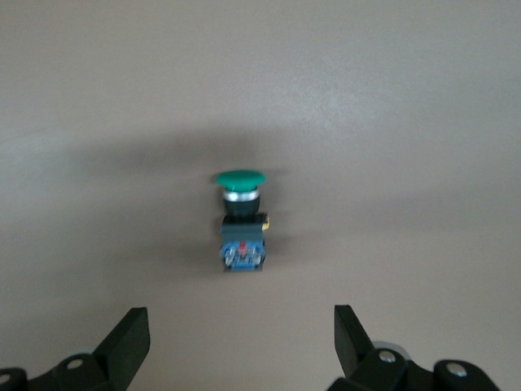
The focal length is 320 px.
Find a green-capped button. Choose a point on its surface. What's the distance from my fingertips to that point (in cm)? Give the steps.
Where the fingertips would meet: pixel (241, 311), depth: about 16.4 cm
Green-capped button: pixel (241, 181), depth: about 24.6 cm
Ahead = object depth - fingertip depth = 24.6 - 16.4 = 8.2 cm
Right of the fingertips: about -0.6 cm
Down from the fingertips: about -7.2 cm
Distance = sqrt(ahead^2 + right^2 + down^2) = sqrt(8.2^2 + (-0.6)^2 + (-7.2)^2) = 10.9 cm
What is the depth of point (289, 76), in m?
0.253
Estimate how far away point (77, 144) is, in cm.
26.1
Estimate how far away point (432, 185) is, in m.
0.275
